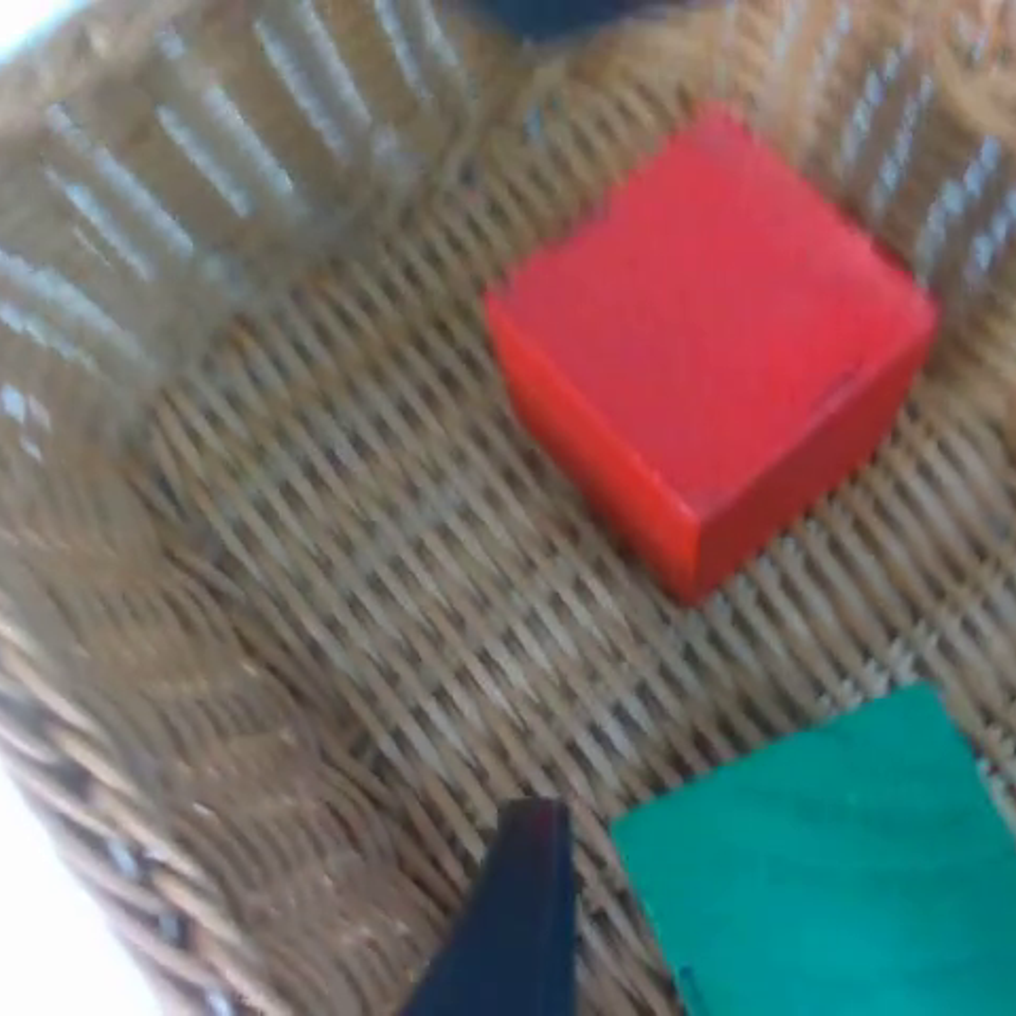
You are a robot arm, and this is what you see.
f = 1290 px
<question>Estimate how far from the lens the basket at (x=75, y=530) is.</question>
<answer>approximately 22.8 centimeters</answer>
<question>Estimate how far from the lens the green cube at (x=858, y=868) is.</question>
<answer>approximately 17.3 centimeters</answer>
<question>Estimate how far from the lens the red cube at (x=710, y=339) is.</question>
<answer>approximately 19.3 centimeters</answer>
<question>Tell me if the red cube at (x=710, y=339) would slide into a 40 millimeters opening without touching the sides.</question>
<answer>no</answer>
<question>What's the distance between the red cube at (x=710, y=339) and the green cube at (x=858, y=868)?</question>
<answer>approximately 7.8 centimeters</answer>
